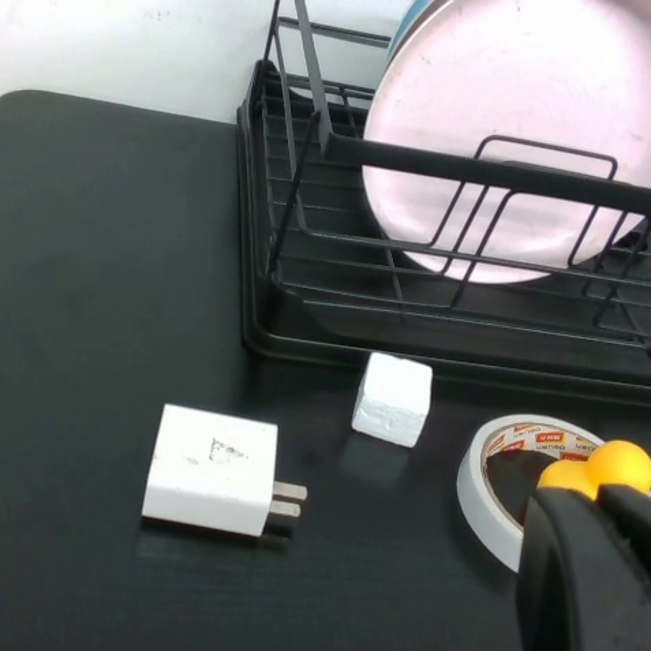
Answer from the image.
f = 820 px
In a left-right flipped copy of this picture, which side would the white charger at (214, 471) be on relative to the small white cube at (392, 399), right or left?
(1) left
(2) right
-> 2
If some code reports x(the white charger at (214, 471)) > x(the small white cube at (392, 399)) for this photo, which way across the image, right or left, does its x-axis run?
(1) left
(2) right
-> 1
